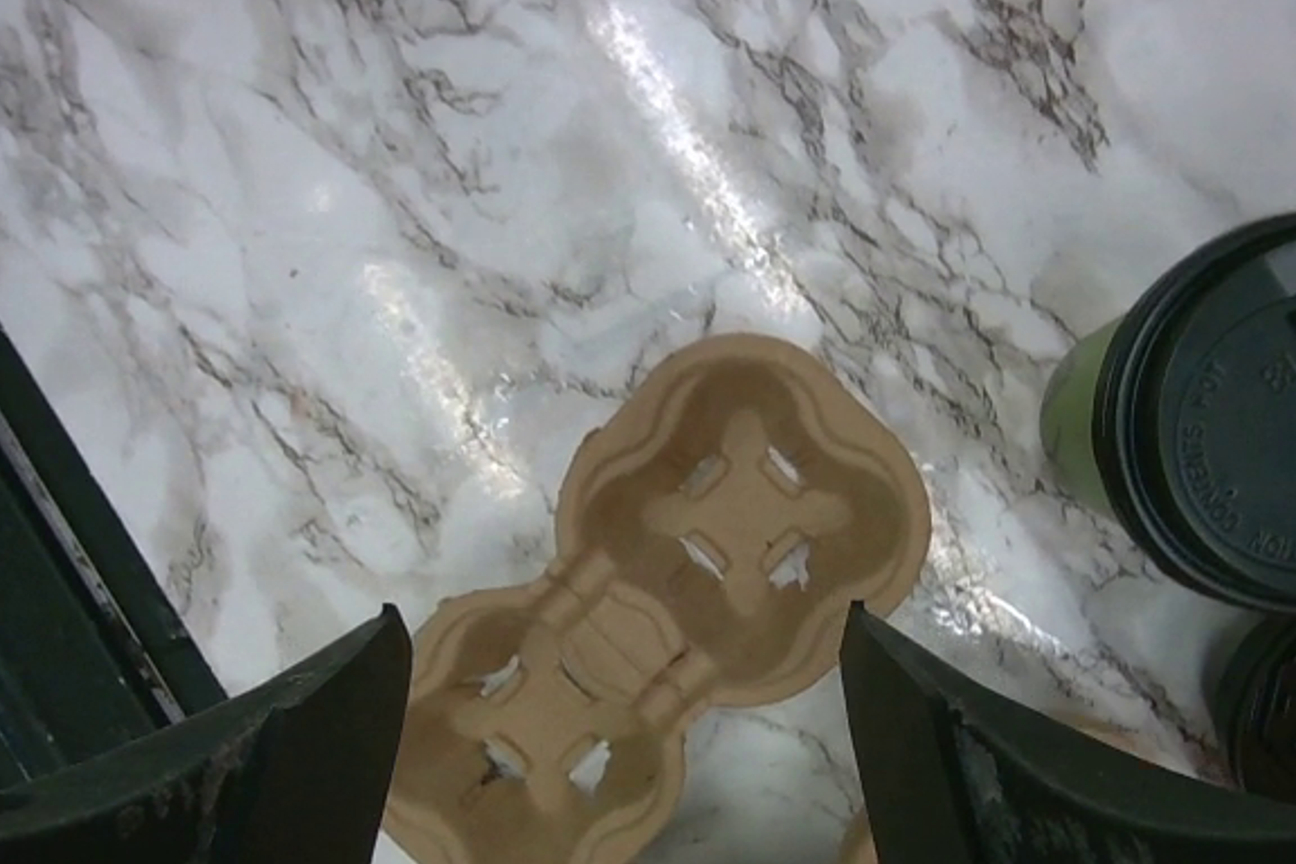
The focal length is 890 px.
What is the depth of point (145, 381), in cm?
34.5
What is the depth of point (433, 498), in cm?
33.5
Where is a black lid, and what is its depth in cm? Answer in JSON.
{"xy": [1234, 403], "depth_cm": 18.7}
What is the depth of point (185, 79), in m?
0.33
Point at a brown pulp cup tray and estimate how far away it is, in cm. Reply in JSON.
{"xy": [745, 500], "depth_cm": 31.9}
